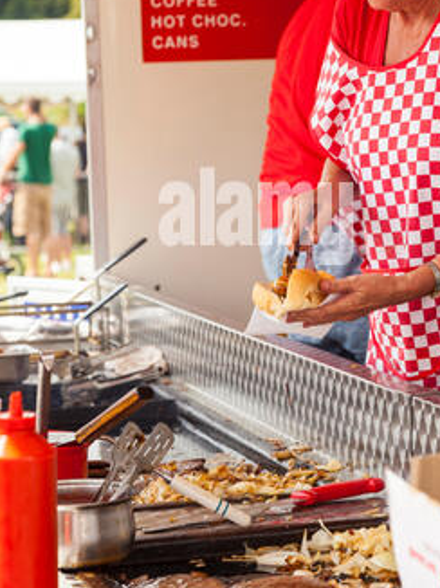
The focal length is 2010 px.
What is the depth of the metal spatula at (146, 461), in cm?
229.7
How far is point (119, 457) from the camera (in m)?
2.272
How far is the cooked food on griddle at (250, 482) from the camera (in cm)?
255.4
